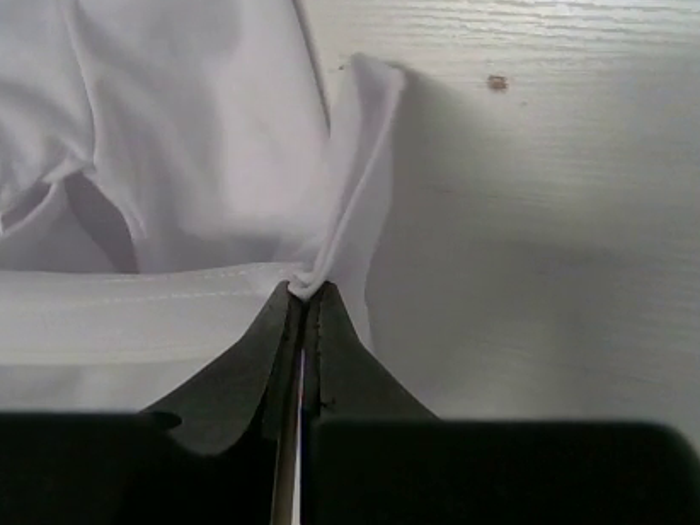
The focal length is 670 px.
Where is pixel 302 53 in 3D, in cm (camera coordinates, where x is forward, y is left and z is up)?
(23.7, 1.7, 7.5)

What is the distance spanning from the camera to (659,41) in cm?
19.2

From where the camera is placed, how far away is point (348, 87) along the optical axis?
0.232 meters

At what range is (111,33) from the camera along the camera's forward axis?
257mm

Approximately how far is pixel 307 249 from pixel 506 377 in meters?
0.087

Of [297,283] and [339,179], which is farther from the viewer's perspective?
[339,179]

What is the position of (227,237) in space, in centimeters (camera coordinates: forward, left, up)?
(27.1, 5.0, 1.0)

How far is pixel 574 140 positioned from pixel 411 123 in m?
0.055

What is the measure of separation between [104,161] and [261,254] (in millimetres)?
73

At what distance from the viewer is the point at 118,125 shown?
0.859ft

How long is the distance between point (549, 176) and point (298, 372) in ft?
0.464

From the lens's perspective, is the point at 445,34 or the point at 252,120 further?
the point at 252,120

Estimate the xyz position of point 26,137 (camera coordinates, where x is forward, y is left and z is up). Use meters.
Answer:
(0.262, 0.130, 0.050)

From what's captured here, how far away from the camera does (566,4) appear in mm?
199

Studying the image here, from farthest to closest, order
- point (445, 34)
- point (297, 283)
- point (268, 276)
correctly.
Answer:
point (445, 34) → point (268, 276) → point (297, 283)

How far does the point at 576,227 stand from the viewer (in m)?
0.218

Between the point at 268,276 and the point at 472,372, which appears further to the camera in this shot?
the point at 472,372

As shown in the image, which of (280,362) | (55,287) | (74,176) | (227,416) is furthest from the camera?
(74,176)

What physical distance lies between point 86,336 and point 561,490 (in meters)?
0.169

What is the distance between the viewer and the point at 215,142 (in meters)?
0.262

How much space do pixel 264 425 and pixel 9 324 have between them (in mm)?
147

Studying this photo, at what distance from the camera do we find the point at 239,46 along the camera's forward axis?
0.247 meters

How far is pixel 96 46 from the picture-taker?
0.846 feet
